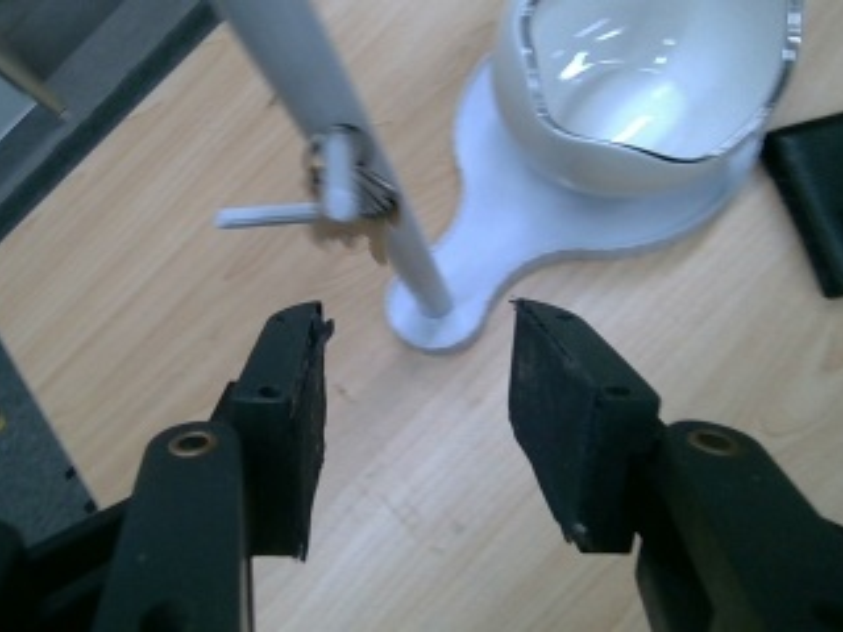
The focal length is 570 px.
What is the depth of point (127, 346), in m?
0.396
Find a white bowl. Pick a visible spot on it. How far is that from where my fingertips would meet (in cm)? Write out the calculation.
Where the fingertips would meet: pixel (410, 354), depth ≈ 11.4 cm
White bowl: pixel (638, 82), depth ≈ 32.6 cm
Forward = object depth - fingertip depth = 32.6 - 11.4 = 21.2 cm
Right of the fingertips ≈ 15.0 cm
Down from the fingertips ≈ -14.2 cm
Straight-line distance = √(forward² + right² + down²) = √(21.2² + 15.0² + (-14.2)²) = 29.6 cm
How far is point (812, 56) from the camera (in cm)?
32.0
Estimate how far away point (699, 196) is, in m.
0.302
